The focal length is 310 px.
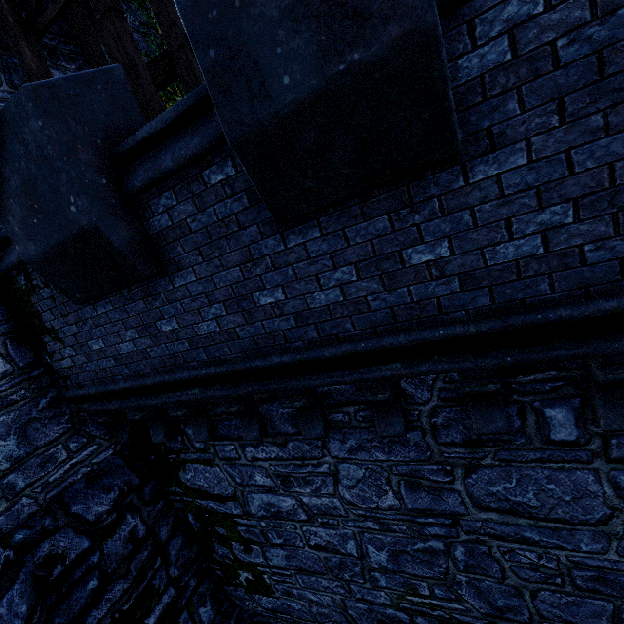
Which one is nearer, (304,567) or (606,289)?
(606,289)

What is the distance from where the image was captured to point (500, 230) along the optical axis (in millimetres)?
2186

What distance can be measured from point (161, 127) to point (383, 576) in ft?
21.5

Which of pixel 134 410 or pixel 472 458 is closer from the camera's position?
pixel 472 458

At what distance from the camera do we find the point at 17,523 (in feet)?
15.3

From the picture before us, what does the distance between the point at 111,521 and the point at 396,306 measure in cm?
622

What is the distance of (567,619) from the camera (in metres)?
3.83

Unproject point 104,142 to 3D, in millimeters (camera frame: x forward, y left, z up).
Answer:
(3123, 2074, 1693)

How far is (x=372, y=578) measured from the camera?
490 centimetres

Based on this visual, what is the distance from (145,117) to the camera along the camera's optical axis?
4898 mm

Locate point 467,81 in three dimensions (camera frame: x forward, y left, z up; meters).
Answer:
(1.96, -0.98, 1.45)

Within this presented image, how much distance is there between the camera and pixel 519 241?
2.17 metres

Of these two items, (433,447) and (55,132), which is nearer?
(55,132)

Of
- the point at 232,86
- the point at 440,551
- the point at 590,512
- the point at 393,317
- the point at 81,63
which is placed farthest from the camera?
the point at 81,63

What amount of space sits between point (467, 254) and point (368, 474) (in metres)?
3.18

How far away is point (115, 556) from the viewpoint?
5.26 m

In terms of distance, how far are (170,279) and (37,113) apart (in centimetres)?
173

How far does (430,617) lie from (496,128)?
647 centimetres

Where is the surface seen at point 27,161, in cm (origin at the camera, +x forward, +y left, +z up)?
(287, 261, 138)

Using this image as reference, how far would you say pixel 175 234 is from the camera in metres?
3.22

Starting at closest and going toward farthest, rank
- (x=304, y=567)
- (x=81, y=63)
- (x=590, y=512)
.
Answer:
(x=590, y=512) → (x=304, y=567) → (x=81, y=63)

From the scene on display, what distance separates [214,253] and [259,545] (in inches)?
217

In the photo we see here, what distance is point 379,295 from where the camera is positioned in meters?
2.67
